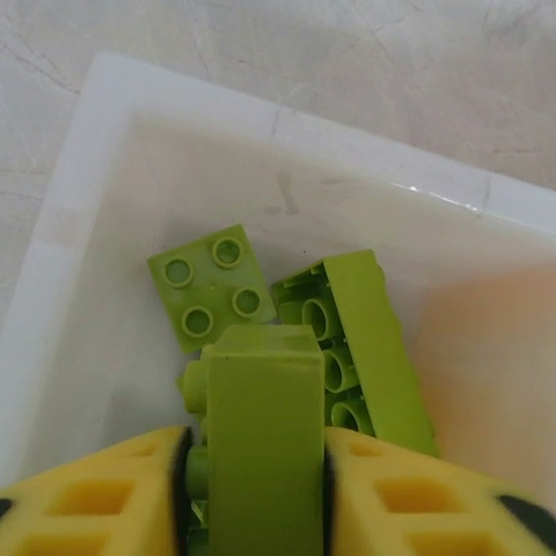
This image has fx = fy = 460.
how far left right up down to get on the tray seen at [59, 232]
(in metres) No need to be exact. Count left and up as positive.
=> 0.03, 0.04
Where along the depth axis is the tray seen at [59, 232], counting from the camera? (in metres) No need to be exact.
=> 0.08
